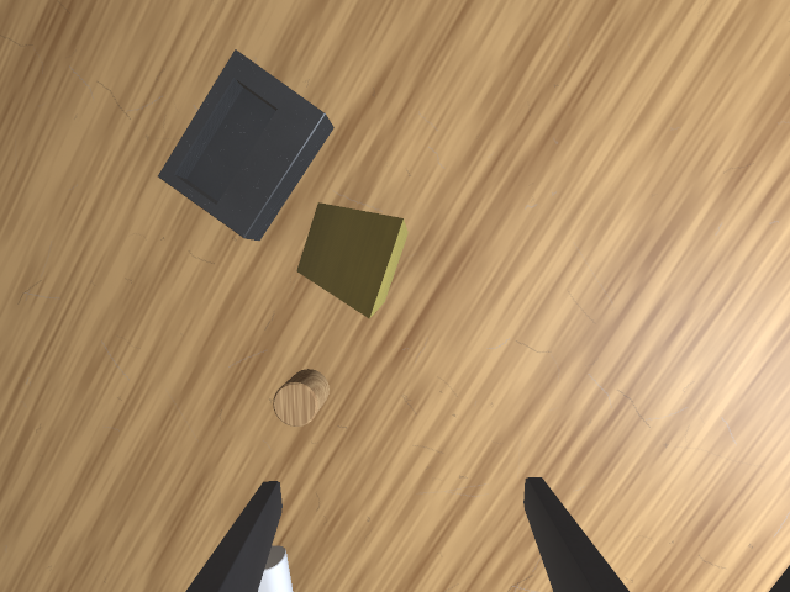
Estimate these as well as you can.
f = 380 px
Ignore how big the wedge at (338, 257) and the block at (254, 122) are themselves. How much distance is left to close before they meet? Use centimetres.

1.6 cm

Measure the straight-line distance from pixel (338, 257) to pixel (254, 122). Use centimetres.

9.4 cm

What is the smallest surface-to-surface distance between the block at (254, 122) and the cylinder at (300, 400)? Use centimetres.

8.1 cm

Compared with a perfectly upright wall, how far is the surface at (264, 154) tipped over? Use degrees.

90°

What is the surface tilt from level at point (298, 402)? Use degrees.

0°

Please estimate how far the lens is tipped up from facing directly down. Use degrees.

6°

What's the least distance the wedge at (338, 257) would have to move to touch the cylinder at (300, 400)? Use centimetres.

5.2 cm

